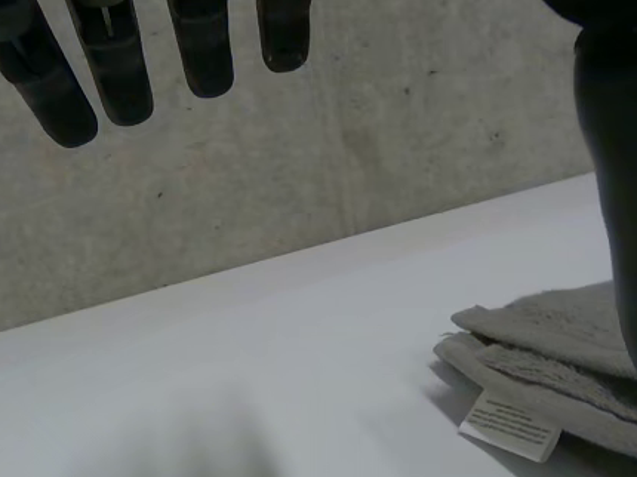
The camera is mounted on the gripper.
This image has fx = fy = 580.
**Can you tell how far the spot at (x=154, y=322) is from the camera?**
About 52.3 centimetres.

**Say the depth of the spot at (x=565, y=138).**
About 78.2 centimetres.

**distance from camera to the spot at (x=276, y=270)?**
About 62.4 centimetres.

**Quick check: how far is the spot at (x=144, y=265) from the spot at (x=276, y=270)?**
About 14.7 centimetres.

